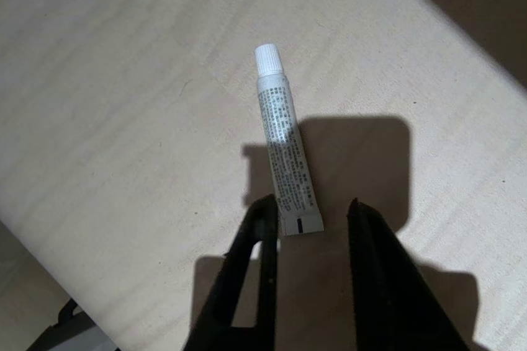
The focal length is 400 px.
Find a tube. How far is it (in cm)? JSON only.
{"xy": [287, 141], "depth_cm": 15.8}
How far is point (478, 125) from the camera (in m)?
0.15
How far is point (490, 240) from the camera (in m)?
0.15
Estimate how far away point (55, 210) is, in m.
0.18
